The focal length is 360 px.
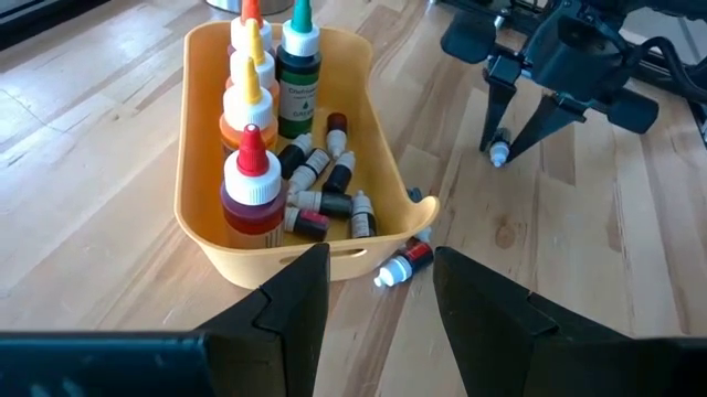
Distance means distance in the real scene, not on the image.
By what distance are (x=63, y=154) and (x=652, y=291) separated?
0.496 metres

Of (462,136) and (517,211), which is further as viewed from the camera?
(462,136)

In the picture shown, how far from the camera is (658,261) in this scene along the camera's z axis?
1.082 ft

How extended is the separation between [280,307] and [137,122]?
30.6 centimetres

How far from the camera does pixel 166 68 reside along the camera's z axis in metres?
0.351

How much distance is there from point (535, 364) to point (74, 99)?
38.5 cm

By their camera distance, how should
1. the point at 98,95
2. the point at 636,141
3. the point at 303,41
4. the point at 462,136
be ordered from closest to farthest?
the point at 303,41, the point at 98,95, the point at 462,136, the point at 636,141

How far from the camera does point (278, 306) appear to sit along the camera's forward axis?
67 mm

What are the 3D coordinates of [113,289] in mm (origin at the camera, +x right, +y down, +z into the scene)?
(-152, 55, 223)

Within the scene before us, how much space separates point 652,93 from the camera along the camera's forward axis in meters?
0.532

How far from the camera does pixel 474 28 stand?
1.017 feet

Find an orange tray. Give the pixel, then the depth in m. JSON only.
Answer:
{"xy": [199, 131], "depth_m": 0.227}

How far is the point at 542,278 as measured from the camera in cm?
29.2

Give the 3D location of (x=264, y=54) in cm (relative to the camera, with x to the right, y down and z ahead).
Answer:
(-5.7, -9.3, 22.4)

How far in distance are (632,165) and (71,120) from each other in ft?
1.871

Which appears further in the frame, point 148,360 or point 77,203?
point 77,203

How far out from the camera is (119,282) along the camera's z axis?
0.741 feet

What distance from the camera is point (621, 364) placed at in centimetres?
4.3
